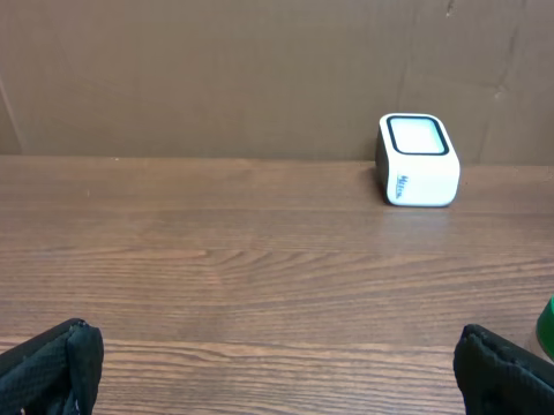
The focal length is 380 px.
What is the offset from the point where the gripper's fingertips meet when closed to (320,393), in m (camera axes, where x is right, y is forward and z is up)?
(0.032, 0.169, -0.098)

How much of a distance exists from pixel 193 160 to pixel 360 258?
1.120 ft

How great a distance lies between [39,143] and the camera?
674mm

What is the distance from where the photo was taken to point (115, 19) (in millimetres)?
559

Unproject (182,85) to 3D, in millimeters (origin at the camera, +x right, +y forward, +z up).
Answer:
(-152, 601, 196)

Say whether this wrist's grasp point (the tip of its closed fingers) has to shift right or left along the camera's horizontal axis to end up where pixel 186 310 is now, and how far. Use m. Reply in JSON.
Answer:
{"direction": "left", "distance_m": 0.079}

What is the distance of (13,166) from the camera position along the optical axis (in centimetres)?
59.1

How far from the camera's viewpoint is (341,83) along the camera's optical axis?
0.581m

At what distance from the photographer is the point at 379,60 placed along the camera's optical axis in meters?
0.559

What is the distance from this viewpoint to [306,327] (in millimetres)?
316

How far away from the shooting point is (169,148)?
0.658 meters

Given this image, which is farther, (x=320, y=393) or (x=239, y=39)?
(x=239, y=39)

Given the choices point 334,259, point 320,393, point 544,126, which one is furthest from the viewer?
point 544,126

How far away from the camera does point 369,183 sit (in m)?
0.552

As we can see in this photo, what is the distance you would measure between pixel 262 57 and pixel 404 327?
0.437 m

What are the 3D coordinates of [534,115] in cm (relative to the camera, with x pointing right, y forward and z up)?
(40.3, 58.4, 14.3)

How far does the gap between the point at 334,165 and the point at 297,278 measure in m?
0.285

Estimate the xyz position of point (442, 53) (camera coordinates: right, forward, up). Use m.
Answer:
(0.242, 0.548, 0.226)

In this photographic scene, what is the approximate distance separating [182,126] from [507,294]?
1.710 feet

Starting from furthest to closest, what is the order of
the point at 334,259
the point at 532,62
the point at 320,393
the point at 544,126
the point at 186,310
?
the point at 544,126
the point at 532,62
the point at 334,259
the point at 186,310
the point at 320,393

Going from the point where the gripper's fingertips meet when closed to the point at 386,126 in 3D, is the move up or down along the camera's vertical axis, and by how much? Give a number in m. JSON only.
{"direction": "up", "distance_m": 0.147}

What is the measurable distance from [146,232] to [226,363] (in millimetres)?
212

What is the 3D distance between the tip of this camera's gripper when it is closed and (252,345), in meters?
0.219

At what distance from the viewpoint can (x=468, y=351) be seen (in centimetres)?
9.1

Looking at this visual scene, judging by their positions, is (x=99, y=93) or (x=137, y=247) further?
(x=99, y=93)

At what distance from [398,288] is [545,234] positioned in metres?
0.223

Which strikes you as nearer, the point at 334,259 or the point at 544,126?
the point at 334,259
